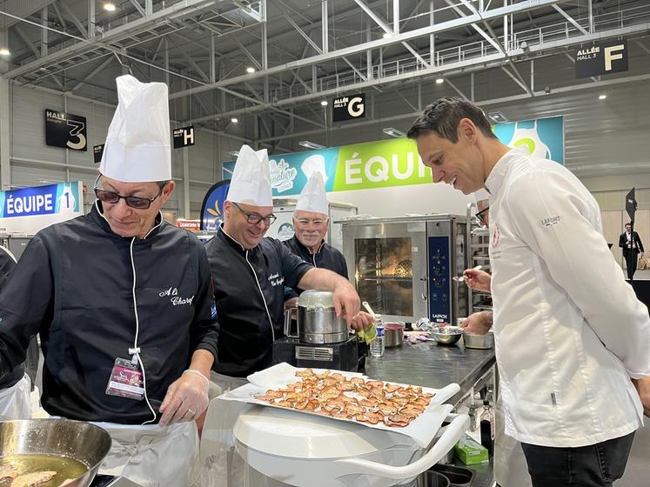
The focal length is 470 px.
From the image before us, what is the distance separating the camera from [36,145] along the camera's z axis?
35.7 ft

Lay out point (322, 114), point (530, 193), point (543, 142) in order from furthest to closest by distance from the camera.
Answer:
point (322, 114)
point (543, 142)
point (530, 193)

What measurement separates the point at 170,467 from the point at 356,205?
18.4 ft

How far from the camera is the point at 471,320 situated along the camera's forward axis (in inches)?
90.0

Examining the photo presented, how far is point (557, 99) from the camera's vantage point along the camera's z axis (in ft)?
37.3

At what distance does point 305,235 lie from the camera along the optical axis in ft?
11.6

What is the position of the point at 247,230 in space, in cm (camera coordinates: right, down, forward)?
(-34, -6, 206)

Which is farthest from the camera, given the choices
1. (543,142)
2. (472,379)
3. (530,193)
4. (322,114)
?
(322,114)

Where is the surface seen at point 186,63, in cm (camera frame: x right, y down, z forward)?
(-344, -449, 1173)

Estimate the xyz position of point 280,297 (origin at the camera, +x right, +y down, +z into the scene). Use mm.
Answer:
(-205, 252, 2180)

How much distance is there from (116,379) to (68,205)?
8306mm

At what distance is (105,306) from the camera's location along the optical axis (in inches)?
51.2

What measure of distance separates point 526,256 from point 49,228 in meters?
1.32

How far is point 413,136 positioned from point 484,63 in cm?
816

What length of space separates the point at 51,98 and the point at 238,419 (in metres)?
12.4

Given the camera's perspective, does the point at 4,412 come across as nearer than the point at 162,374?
No

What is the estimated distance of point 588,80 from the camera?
10.8m

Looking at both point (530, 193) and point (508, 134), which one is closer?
point (530, 193)

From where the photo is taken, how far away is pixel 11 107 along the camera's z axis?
10422 mm

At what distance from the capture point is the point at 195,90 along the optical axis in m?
10.4

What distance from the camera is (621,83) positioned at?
415 inches

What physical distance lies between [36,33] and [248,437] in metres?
11.5

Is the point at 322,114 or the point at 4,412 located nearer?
the point at 4,412
